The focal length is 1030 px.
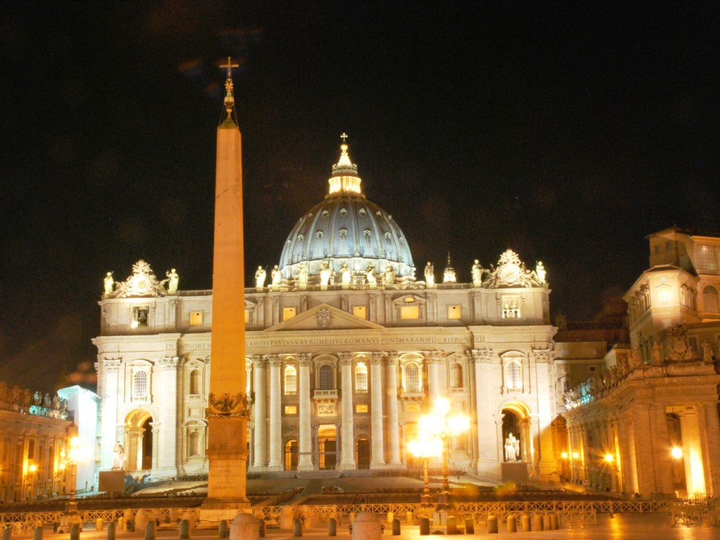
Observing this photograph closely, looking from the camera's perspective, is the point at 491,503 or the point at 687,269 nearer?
the point at 491,503

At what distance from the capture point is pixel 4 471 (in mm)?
62892

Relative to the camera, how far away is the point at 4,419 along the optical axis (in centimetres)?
6320

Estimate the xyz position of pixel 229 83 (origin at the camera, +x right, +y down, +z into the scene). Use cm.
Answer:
(-483, -691, 3821)

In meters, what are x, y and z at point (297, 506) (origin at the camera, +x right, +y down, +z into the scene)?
(-2.31, 8.74, 38.14)

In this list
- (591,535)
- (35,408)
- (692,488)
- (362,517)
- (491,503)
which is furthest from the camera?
(35,408)

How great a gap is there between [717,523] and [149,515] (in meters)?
20.4

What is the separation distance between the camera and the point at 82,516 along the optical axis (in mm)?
42020

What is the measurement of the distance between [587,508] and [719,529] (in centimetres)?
1168

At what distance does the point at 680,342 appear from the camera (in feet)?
165

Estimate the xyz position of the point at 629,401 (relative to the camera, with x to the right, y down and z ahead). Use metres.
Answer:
(14.29, 6.98, 54.92)

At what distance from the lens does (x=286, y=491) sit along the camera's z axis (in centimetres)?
6571

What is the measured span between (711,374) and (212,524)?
26244 mm

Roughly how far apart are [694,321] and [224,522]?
5153 centimetres

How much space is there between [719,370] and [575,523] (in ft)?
48.1

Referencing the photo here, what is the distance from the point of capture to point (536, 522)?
35528 millimetres

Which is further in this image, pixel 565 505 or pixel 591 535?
pixel 565 505

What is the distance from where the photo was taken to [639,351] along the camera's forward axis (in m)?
56.3

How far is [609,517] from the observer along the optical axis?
136 ft

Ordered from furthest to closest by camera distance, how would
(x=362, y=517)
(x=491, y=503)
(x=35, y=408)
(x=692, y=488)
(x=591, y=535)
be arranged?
(x=35, y=408) → (x=692, y=488) → (x=491, y=503) → (x=591, y=535) → (x=362, y=517)

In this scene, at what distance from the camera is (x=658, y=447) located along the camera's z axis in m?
51.0

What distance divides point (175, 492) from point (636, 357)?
35.7 m

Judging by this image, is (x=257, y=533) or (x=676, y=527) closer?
(x=257, y=533)
